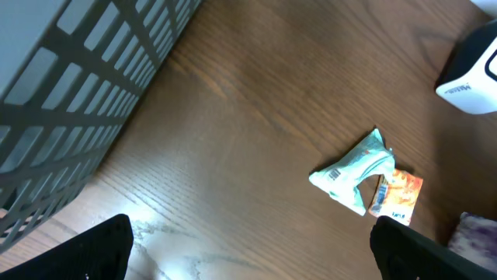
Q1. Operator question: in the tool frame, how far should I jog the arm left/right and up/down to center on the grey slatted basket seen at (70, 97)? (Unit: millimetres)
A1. 106 millimetres to the left, then 30 millimetres up

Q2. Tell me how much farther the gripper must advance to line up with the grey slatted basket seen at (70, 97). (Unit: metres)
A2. 0.07 metres

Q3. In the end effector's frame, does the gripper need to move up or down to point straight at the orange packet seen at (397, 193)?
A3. down

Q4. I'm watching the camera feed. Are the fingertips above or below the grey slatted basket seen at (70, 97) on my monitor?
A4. below

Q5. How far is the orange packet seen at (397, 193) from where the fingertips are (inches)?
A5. 14 inches

